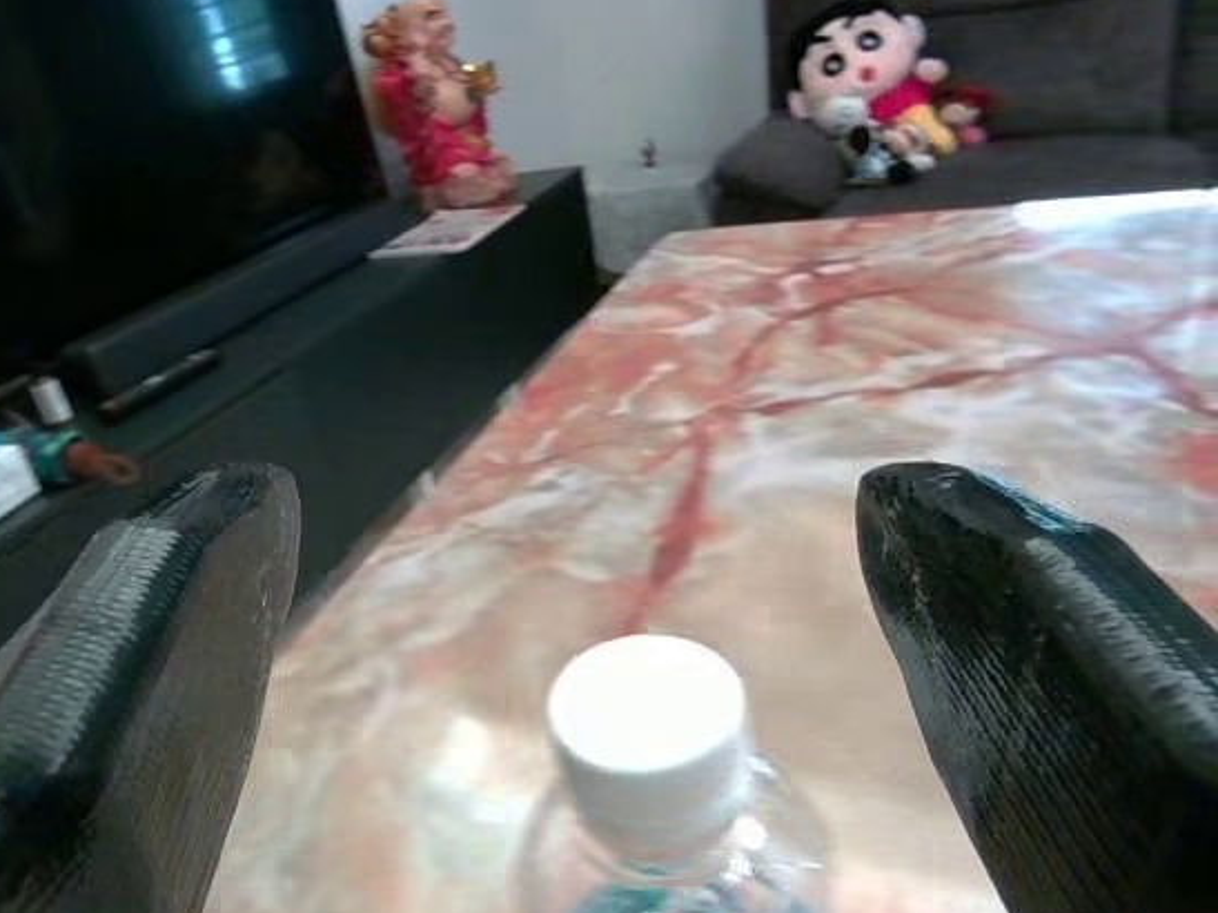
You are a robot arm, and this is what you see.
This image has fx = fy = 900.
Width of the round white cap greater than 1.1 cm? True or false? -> true
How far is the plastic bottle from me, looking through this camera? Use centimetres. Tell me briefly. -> In this image, the depth of the plastic bottle is roughly 13.0 cm.
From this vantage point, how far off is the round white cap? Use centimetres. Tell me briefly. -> Looking through the camera, the round white cap is about 13.1 cm away.
